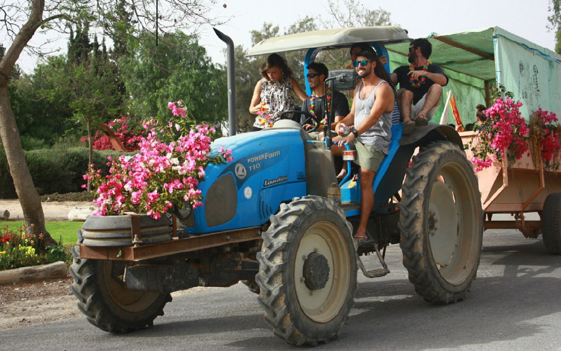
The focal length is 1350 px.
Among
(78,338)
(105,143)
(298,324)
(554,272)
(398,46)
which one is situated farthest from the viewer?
(105,143)

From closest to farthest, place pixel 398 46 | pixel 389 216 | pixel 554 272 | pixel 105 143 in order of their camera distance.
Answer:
pixel 389 216 → pixel 554 272 → pixel 398 46 → pixel 105 143

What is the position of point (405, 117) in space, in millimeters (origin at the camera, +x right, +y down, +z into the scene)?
(1359, -630, 14703)

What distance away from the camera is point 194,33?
2578cm

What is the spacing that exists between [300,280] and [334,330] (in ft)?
1.76

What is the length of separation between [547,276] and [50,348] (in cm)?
755

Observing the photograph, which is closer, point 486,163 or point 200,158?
point 200,158

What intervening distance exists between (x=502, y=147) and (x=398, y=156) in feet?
16.2

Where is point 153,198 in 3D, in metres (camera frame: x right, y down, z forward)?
(-0.95, 0.17, 10.14)

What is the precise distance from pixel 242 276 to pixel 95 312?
144 centimetres

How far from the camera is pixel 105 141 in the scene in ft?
239

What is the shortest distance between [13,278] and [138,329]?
264 inches

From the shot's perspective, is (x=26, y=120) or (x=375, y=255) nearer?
(x=375, y=255)

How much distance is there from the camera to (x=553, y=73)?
2347 cm

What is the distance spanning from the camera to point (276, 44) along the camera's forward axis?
14.0m

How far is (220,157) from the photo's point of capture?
11109mm

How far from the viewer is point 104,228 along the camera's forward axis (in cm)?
1004

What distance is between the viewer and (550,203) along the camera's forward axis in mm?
20531

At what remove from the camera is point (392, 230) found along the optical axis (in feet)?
48.3

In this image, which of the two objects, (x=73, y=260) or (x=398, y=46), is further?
(x=398, y=46)

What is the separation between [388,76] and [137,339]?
13.6ft

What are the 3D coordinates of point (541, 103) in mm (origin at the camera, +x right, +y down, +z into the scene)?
(4233, -1176, 22000)

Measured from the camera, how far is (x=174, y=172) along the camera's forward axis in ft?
34.4
